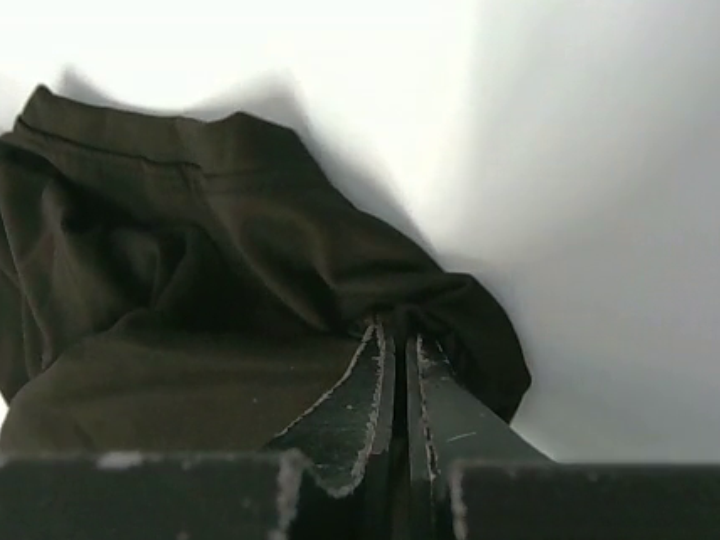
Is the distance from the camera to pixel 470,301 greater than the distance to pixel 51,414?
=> Nope
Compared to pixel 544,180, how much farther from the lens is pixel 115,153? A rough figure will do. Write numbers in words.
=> Eleven centimetres
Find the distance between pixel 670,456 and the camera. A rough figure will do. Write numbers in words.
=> Twelve centimetres
